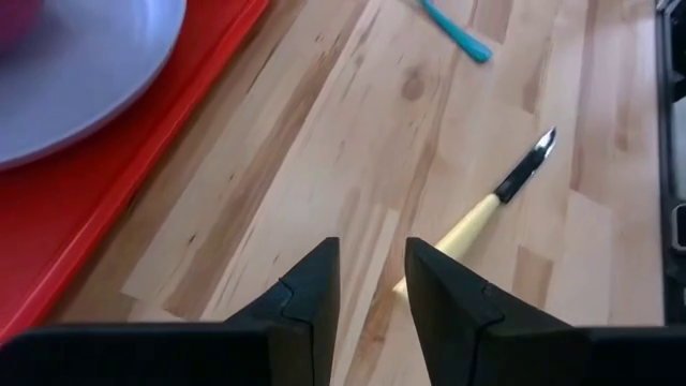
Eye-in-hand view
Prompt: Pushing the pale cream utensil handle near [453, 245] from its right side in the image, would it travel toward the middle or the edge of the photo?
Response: the middle

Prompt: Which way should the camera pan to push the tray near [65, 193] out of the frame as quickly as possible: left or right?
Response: right

